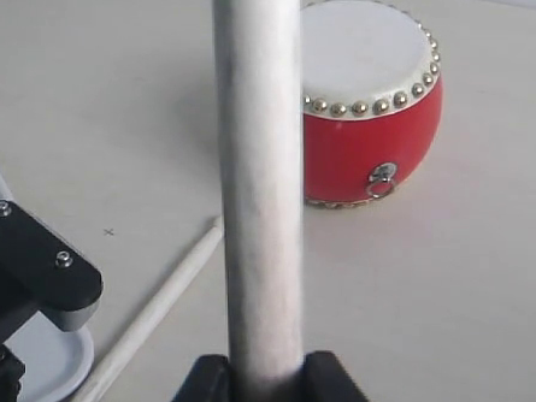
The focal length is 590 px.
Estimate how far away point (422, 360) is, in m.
0.373
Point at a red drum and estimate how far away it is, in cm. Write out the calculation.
Position in the image: (371, 59)
Edge pixels: (371, 1), (374, 198)
Apparent size = √((374 - 371)² + (198 - 1)²) = 197 px
True size ≈ 14.0 cm
Depth = focal length × true size / apparent size = 590 × 14.0 / 197 = 41.9 cm
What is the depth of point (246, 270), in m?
0.097
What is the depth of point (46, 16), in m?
0.618
